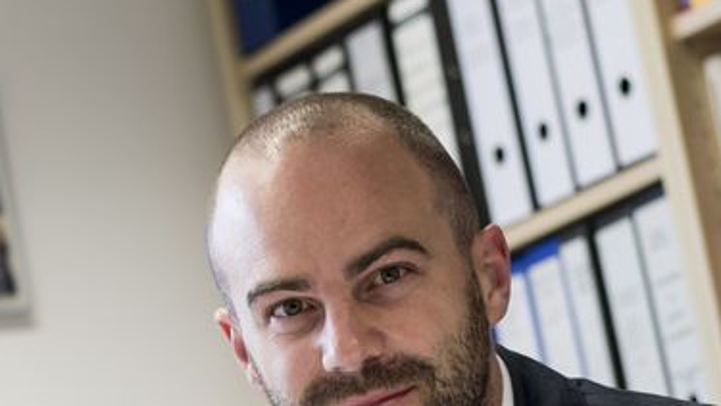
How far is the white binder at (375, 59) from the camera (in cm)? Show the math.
Edges: (372, 18), (390, 100)
True size ~ 12.7 cm
Size in the image = sqrt((390 - 372)**2 + (100 - 18)**2) = 84 px
Focal length ~ 2060 px
Depth = focal length * true size / size in the image = 2060 * 12.7 / 84 = 311.5 cm
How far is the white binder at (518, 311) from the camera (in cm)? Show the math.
Edges: (517, 261), (538, 360)
True size ~ 14.4 cm
Size in the image = sqrt((538 - 517)**2 + (360 - 261)**2) = 101 px
Depth = focal length * true size / size in the image = 2060 * 14.4 / 101 = 293.7 cm
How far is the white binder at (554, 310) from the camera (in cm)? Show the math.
Edges: (541, 246), (568, 375)
True size ~ 18.4 cm
Size in the image = sqrt((568 - 541)**2 + (375 - 246)**2) = 132 px
Depth = focal length * true size / size in the image = 2060 * 18.4 / 132 = 287.2 cm
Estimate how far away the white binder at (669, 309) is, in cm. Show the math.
Edges: (648, 199), (692, 400)
True size ~ 26.9 cm
Size in the image = sqrt((692 - 648)**2 + (400 - 199)**2) = 206 px
Depth = focal length * true size / size in the image = 2060 * 26.9 / 206 = 269.0 cm
